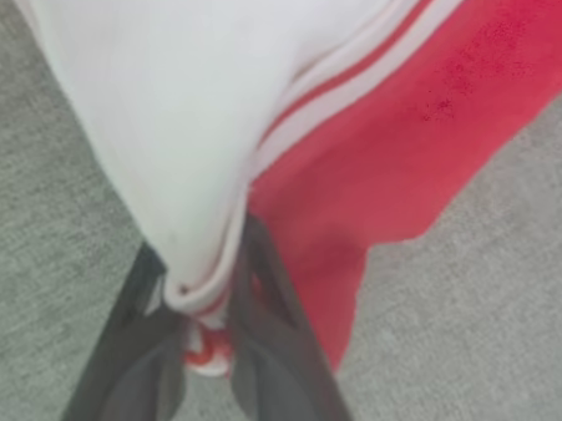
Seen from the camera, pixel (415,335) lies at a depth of 15 cm.
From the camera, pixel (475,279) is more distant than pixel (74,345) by 2 cm.
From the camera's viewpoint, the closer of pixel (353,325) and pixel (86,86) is pixel (86,86).
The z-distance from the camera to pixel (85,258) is 12 cm.
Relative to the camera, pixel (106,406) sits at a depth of 7 cm.
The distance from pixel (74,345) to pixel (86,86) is 5 cm.
